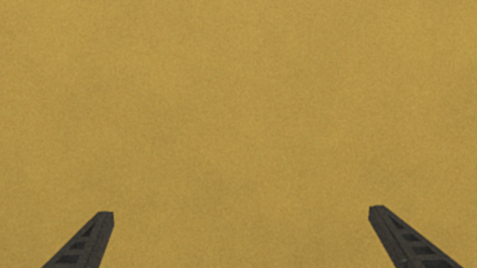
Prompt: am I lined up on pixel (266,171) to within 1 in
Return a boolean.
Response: False

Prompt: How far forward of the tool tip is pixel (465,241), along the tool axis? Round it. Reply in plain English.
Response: Estimated 5 in.

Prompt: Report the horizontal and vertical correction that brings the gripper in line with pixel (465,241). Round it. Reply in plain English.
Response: Slide 7 in to the right and 4 in down.

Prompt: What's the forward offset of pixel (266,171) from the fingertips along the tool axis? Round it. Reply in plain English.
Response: Around 5 in forward.

